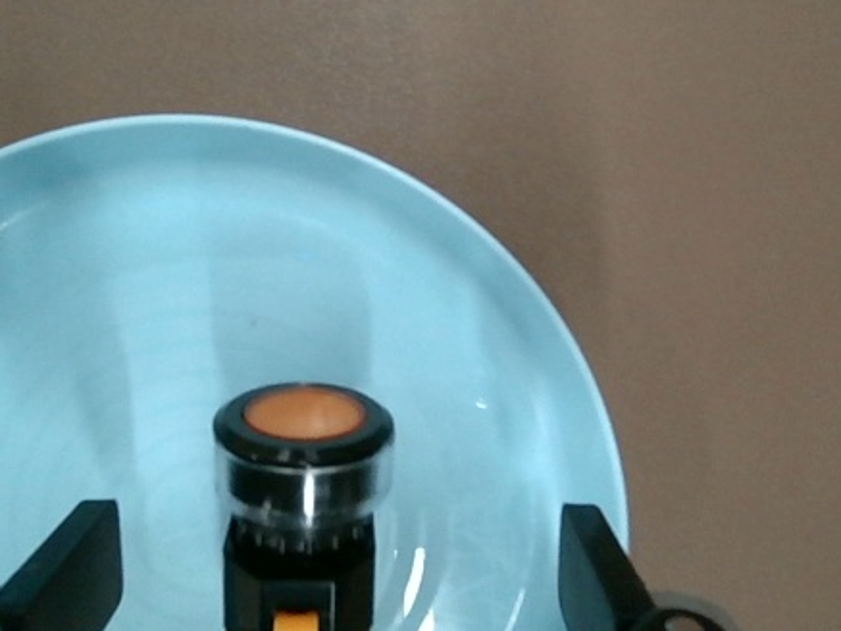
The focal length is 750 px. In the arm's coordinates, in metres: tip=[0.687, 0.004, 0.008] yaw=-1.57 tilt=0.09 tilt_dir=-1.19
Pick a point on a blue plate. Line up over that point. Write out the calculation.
Blue plate: pixel (54, 293)
Where the gripper would land: (340, 544)
Gap right in the image ≈ -0.061 m
Gap up in the image ≈ 0.057 m
Image right, in the arm's axes = (cos(yaw), sin(yaw)) = (cos(-1.57), sin(-1.57)) = (0.001, -1.000)
Image up, in the arm's axes = (-sin(yaw), cos(yaw)) = (1.000, 0.001)
Move = gap right × image right + gap up × image up = -0.061 × (0.001, -1.000) + 0.057 × (1.000, 0.001) = (0.057, 0.061) m
New position = tip + move = (0.687, 0.004) + (0.057, 0.061) = (0.744, 0.065) m
Distance to move = √(0.057² + 0.061²) = 0.083 m
Already lined up (within 0.02 m)? 0.083 ≥ 0.02, so no
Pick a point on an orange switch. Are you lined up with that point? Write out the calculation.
Orange switch: pixel (305, 508)
Where the gripper would land: (340, 544)
Gap right in the image ≈ -0.007 m
Gap up in the image ≈ 0.020 m
Image right, in the arm's axes = (cos(yaw), sin(yaw)) = (cos(-1.57), sin(-1.57)) = (0.001, -1.000)
Image up, in the arm's axes = (-sin(yaw), cos(yaw)) = (1.000, 0.001)
Move = gap right × image right + gap up × image up = -0.007 × (0.001, -1.000) + 0.020 × (1.000, 0.001) = (0.020, 0.007) m
New position = tip + move = (0.687, 0.004) + (0.020, 0.007) = (0.707, 0.011) m
Distance to move = √(0.020² + 0.007²) = 0.021 m
Lined up (within 0.02 m)? 0.021 ≥ 0.02, so no
